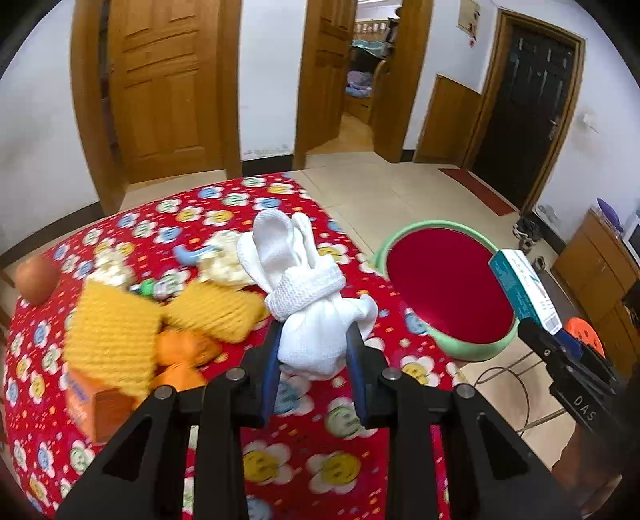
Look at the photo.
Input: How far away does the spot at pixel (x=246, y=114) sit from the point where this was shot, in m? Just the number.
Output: 1.177
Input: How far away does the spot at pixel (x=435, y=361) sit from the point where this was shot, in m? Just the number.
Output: 0.199
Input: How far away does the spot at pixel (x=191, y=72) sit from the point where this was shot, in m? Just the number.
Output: 0.991
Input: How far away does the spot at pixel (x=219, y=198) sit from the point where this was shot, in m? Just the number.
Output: 0.345
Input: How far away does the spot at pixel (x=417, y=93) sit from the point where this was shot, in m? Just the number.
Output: 1.469
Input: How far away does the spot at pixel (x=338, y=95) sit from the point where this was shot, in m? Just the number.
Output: 1.837
